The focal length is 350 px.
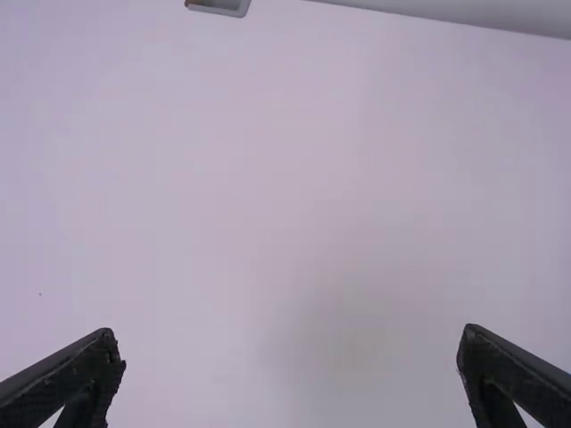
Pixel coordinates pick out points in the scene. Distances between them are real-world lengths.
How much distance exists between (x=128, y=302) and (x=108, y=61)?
0.229m

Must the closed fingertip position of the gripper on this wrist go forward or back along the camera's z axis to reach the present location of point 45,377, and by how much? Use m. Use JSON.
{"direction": "back", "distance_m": 0.027}

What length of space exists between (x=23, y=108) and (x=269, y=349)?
31.7 centimetres

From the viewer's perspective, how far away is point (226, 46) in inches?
12.82

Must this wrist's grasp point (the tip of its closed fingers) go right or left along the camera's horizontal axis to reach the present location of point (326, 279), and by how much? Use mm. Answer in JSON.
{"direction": "right", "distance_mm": 30}

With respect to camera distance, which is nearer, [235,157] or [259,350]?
[259,350]

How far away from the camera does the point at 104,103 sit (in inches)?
12.62

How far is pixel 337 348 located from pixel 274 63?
0.248 meters

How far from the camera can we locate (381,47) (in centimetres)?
31.2

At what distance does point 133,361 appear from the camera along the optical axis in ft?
0.854

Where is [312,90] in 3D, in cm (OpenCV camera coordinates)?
(2.3, -11.2, 30.6)

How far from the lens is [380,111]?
296mm

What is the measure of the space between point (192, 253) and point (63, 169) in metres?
0.144

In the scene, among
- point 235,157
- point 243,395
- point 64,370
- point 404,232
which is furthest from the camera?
point 235,157

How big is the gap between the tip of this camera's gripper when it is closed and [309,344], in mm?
169

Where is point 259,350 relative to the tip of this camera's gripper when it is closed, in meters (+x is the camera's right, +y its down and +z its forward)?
(-0.021, 0.062, 0.160)

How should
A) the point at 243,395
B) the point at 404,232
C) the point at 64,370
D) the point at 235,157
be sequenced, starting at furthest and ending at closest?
1. the point at 235,157
2. the point at 404,232
3. the point at 243,395
4. the point at 64,370

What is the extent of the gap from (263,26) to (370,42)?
10.1 centimetres

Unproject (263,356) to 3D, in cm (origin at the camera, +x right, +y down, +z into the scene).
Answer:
(-1.7, 10.0, 25.4)

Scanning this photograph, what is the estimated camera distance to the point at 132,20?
0.343 m

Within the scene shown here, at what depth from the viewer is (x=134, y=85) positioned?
1.060 feet

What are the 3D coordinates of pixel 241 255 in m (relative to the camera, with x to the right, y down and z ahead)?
(-0.035, 0.029, 0.274)

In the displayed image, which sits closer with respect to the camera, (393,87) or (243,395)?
(243,395)

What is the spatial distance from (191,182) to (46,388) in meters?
0.236

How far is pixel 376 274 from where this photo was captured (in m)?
0.262

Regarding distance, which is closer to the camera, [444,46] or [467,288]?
[467,288]

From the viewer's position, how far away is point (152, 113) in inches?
12.34
